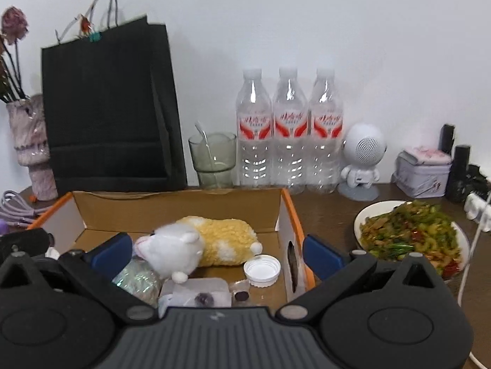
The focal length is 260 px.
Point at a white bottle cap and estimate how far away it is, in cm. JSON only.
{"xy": [262, 268], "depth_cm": 27.8}
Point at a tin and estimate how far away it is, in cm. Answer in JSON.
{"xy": [422, 171], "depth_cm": 38.3}
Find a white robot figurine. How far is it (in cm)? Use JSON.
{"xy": [362, 159], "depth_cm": 41.0}
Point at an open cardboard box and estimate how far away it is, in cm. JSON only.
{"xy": [178, 207], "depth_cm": 35.9}
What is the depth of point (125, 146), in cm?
42.0
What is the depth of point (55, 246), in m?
0.315
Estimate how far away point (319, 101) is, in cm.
41.2
